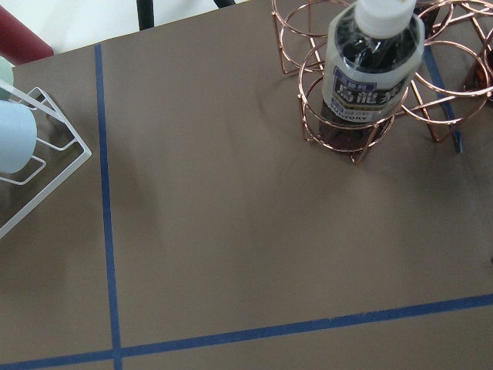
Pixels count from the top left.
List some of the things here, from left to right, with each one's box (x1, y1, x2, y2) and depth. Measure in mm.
1. red cylindrical object: [0, 6, 53, 65]; 586 mm
2. white wire rack: [0, 79, 92, 239]; 488 mm
3. light blue cup: [0, 100, 37, 173]; 354 mm
4. green cup: [0, 57, 14, 100]; 388 mm
5. copper wire rack: [272, 0, 493, 164]; 383 mm
6. clear plastic bottle: [320, 0, 424, 150]; 212 mm

